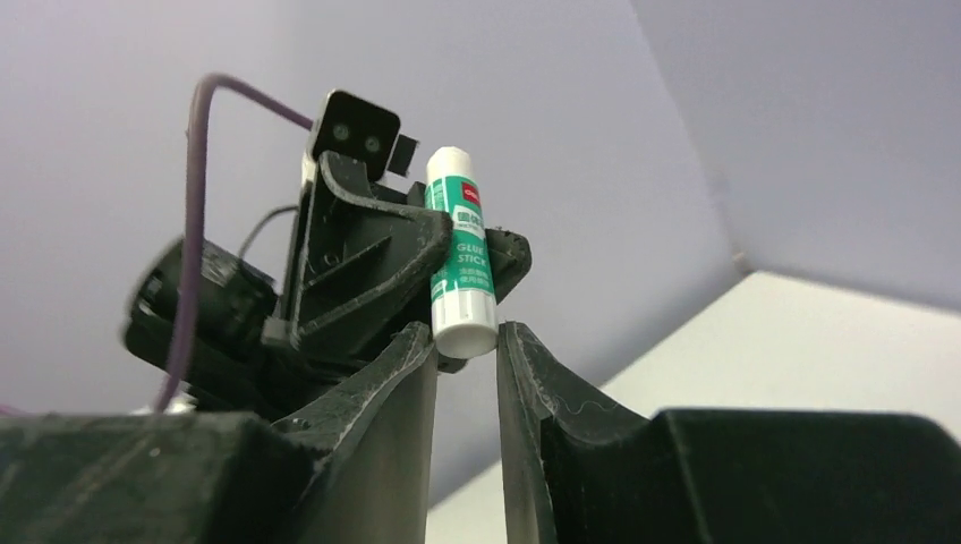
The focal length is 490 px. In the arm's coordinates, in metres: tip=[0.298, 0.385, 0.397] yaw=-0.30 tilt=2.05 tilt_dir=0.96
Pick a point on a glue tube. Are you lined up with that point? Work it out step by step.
Glue tube: at (461, 282)
Spot straight below the gripper: (467, 331)
Error right in the image ≈ 0.008 m
Error up in the image ≈ -0.004 m
Image right, in the arm's axes = (cos(yaw), sin(yaw)) = (cos(-0.30), sin(-0.30)) = (0.955, -0.296)
Image up, in the arm's axes = (-sin(yaw), cos(yaw)) = (0.296, 0.955)
Move = error right × image right + error up × image up = 0.008 × (0.955, -0.296) + (-0.004) × (0.296, 0.955) = (0.006, -0.006) m
Target = tip + move = (0.298, 0.385) + (0.006, -0.006) = (0.304, 0.379) m
Length of the move = √(0.006² + (-0.006)²) = 0.008 m
Lined up (within 0.02 m)? 0.008 < 0.02, so yes
